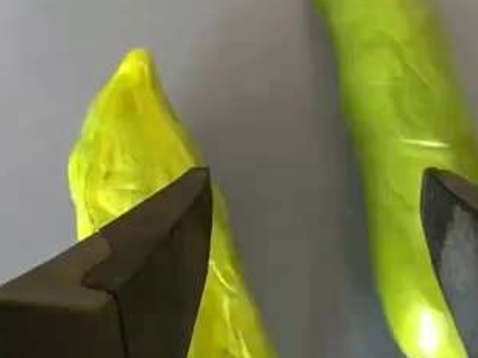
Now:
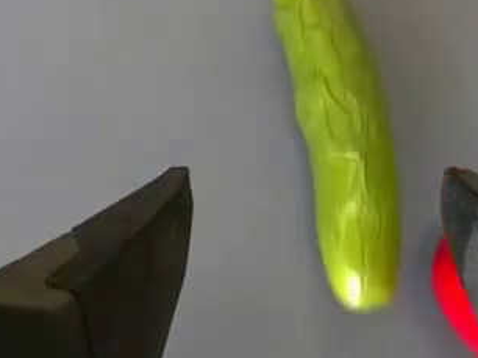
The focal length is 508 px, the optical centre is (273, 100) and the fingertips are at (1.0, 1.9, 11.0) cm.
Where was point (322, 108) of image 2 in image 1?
[387, 81]
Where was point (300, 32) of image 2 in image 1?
out of view
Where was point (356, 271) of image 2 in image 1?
[437, 312]
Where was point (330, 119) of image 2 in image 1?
[400, 96]
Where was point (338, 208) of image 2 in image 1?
[410, 214]
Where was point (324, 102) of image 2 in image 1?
[390, 73]
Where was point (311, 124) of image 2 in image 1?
[371, 103]
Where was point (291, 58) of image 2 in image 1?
[339, 27]
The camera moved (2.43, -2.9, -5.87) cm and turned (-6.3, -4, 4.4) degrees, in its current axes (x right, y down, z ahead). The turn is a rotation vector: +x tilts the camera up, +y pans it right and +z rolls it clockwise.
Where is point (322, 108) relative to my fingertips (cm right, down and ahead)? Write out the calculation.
In image 1: (387, 81)
Lens distortion: small
Corrected for the turn = (387, 81) rotated by (6.3, 4, -4.4) degrees = (422, 13)
Disparity in x = 422 - 322 = 100 px
Pixels from centre = 422 - 273 = 149 px
Depth = (focal length * move right - pixels from centre * move ahead) / disparity = (508 * 2.43 - 149 * (-5.87)) / 100 = (1234.44 - (-874.63)) / 100 = 2109.07 / 100 = 21.1 cm
Right of the camera = (x - centre x) * depth / focal length = (322 - 273) * 21.1 / 508 = 2.0 cm
Down from the camera = (y - centre y) * depth / focal length = (108 - 100) * 21.1 / 508 = 0.3 cm
From the fingertips = (right, down, depth) - fingertips = (2.0, 0.3, 21.1) - (1.0, 1.9, 11.0) = (1.0, -1.6, 10.1) cm
Would closing now pinch that exact spot? no
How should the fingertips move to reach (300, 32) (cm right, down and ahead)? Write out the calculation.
In image 1: out of view, so can't triangulate
Estimated depth ~ 22.4 cm
Right of the camera = (x - centre x) * depth / focal length = (300 - 273) * 22.4 / 508 = 1.2 cm
Down from the camera = (y - centre y) * depth / focal length = (32 - 100) * 22.4 / 508 = -3.0 cm
From the fingertips = (right, down, depth) - fingertips = (1.2, -3.0, 22.4) - (1.0, 1.9, 11.0) = (0.2, -4.9, 11.4) cm
Would closing now pinch that exact spot? no
